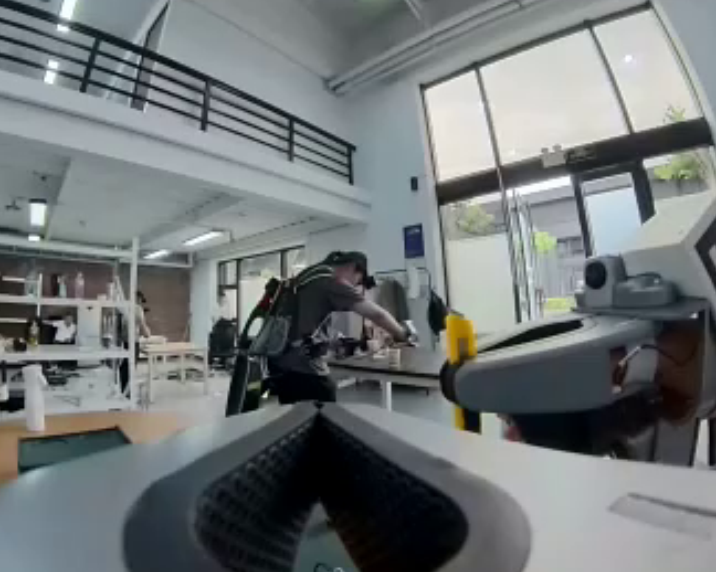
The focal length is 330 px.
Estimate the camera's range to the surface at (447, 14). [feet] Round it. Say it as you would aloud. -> Twelve feet.
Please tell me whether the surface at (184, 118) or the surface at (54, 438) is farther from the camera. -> The surface at (184, 118).
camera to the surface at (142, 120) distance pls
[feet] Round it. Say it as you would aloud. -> Seven feet.
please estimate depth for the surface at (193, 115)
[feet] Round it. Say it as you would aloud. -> Ten feet.
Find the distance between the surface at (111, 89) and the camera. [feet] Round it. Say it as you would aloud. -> Seven feet.
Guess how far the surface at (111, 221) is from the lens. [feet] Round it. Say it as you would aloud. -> Fourteen feet.
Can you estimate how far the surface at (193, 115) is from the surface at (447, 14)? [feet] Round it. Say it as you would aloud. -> Twelve feet.
